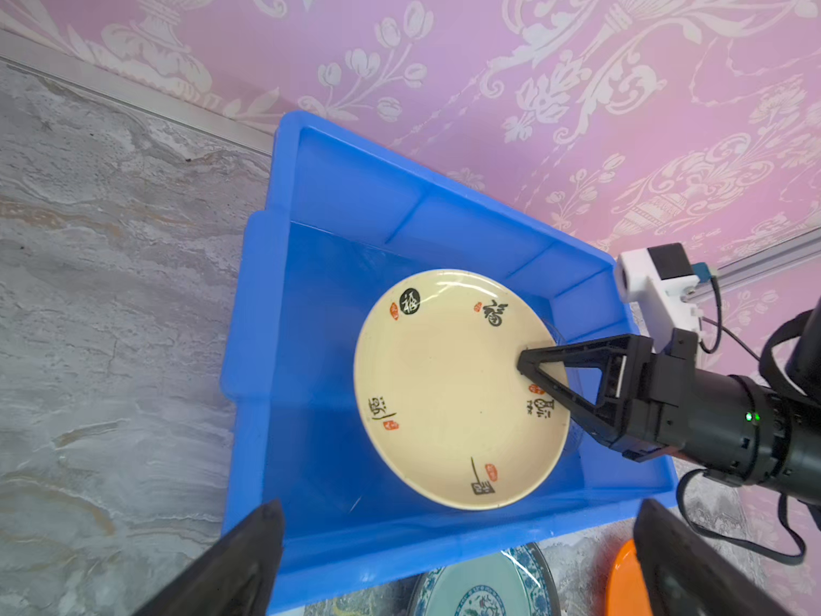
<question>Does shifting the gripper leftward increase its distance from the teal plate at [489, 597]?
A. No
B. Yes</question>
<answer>B.</answer>
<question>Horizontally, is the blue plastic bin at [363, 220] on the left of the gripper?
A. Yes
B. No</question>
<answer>A.</answer>
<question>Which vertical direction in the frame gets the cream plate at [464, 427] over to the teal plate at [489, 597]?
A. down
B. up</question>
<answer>A.</answer>
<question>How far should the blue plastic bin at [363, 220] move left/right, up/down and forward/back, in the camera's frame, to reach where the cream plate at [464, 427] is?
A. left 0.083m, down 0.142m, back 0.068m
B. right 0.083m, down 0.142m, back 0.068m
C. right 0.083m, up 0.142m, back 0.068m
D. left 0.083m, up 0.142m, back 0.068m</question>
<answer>B.</answer>
